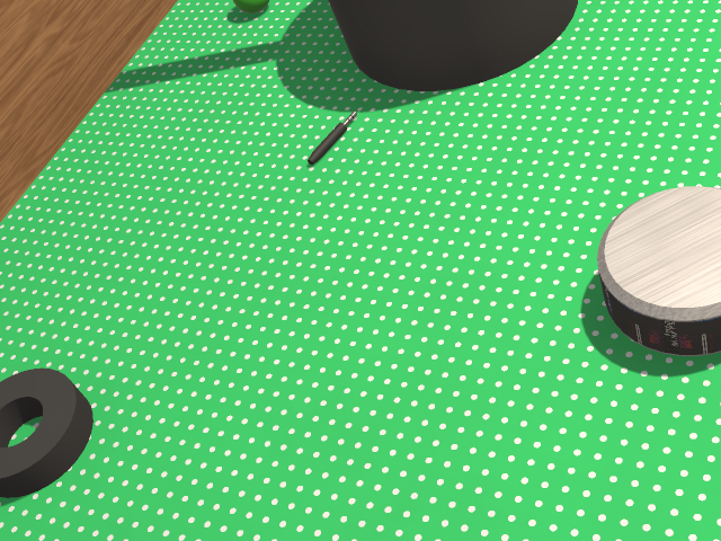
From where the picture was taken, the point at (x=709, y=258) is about 18in away.
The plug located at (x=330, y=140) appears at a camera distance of 26in.
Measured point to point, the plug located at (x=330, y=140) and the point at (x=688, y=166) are 9in apart.
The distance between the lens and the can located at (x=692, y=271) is 18in.
